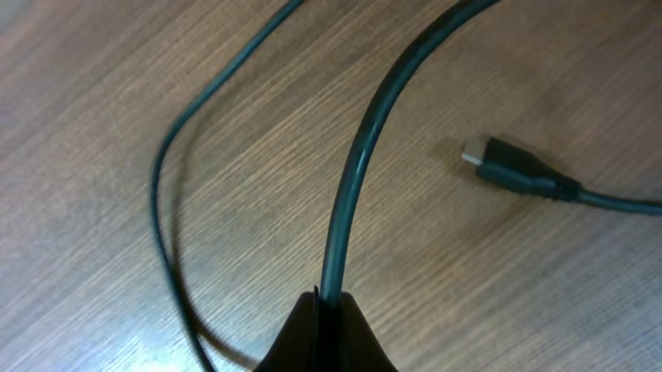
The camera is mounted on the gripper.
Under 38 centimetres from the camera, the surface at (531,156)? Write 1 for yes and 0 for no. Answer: 1
